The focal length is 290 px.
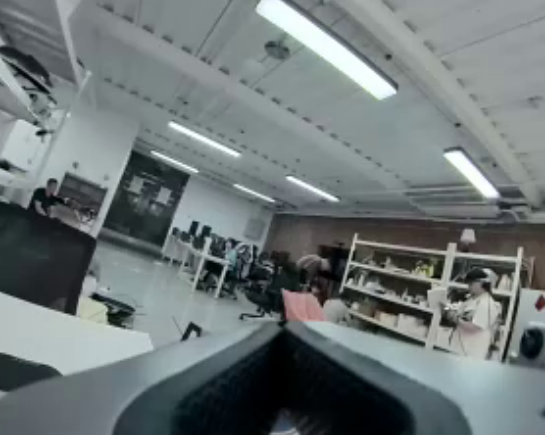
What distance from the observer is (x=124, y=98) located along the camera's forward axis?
14.829 feet

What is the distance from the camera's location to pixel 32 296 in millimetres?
946

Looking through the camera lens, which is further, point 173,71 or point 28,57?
point 173,71

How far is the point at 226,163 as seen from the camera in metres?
5.308

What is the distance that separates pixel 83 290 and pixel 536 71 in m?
4.044

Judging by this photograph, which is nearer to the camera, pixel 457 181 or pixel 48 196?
pixel 457 181

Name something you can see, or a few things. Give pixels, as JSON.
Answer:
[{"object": "glasses case", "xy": [14, 369]}]

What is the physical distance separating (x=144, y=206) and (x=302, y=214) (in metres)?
3.213

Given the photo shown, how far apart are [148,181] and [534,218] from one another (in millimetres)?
6183

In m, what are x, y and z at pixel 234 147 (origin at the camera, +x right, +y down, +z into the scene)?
(-0.655, -1.180, 4.922)

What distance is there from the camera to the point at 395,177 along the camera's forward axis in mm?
4450

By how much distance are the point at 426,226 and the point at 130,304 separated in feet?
15.058

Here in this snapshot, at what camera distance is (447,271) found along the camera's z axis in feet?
12.652

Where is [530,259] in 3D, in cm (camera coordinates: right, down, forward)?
(341.6, 66.1, 324.7)

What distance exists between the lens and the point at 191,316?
3872mm

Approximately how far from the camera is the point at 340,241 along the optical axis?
5.712m

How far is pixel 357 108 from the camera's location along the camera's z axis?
3042mm

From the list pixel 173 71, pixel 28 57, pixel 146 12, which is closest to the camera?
pixel 28 57
